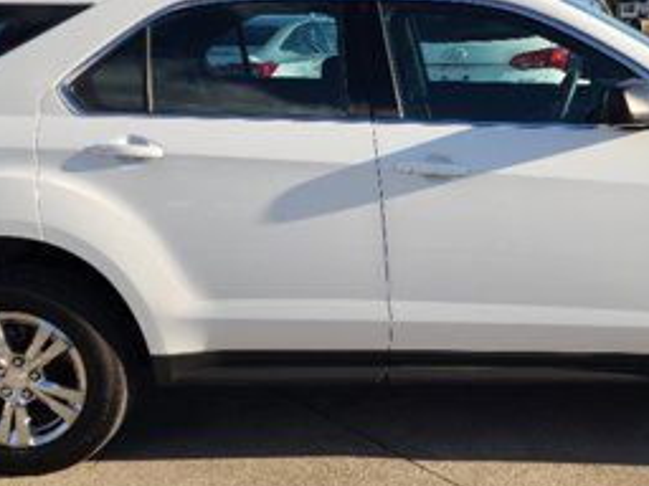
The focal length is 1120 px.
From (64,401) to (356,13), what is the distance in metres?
1.69

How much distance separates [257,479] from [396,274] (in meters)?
0.87

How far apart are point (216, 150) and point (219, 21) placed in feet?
1.58

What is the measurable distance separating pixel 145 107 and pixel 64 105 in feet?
0.90

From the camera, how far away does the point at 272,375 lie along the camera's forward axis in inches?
155

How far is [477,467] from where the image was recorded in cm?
391

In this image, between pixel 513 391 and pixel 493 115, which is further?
pixel 513 391

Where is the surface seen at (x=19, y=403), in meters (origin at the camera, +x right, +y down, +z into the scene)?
(-1.05, 0.56, 4.05)

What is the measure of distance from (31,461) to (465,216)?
5.76 ft

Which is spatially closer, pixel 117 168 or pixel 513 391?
pixel 117 168

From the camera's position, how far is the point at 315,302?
12.6 ft

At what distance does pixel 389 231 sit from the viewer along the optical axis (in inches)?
147

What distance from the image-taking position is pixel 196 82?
3.93 meters

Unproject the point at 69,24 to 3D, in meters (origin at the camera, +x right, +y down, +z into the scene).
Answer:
(-0.88, -0.76, 4.00)

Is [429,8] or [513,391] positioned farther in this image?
[513,391]

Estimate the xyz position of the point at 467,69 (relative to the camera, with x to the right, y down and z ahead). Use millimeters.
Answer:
(501, -606, 3878)

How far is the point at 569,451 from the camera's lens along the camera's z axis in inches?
157

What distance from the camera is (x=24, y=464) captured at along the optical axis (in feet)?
13.4

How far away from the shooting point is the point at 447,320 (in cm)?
378

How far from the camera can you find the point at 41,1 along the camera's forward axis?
13.3 feet

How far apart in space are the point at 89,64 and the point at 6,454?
4.58 ft
